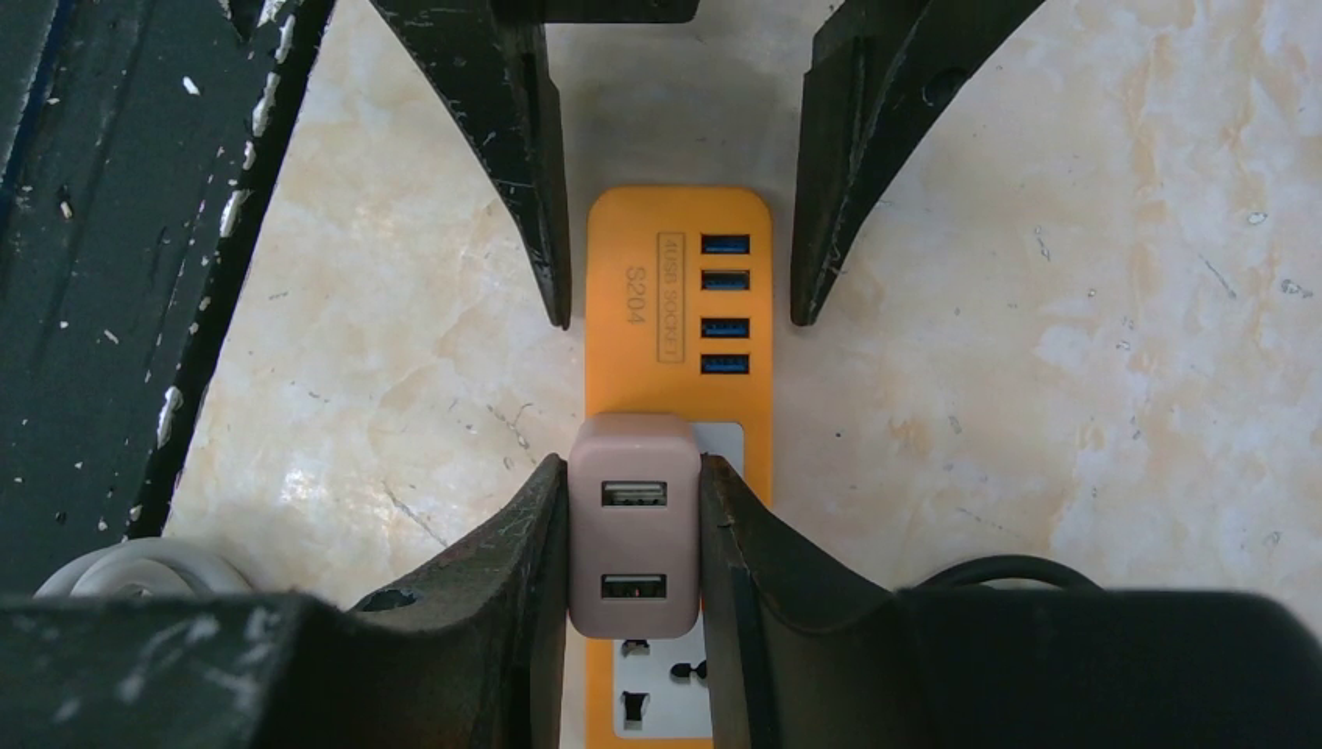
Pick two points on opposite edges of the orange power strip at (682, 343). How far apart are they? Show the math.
Physical span ≈ 4.7 cm
Edge pixels: (587, 342), (771, 345)
Apparent span = √((771 − 587)² + (345 − 342)²) = 184 px
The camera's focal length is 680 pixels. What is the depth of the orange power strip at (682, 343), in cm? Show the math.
Distance = focal length × physical span / apparent span = 680 × 4.7 / 184 = 17.4 cm
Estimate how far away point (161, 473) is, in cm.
20.1
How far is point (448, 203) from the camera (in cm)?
20.3
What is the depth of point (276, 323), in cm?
20.2
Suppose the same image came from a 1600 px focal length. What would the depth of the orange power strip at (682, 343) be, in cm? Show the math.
Distance = focal length × physical span / apparent span = 1600 × 4.7 / 184 = 40.9 cm
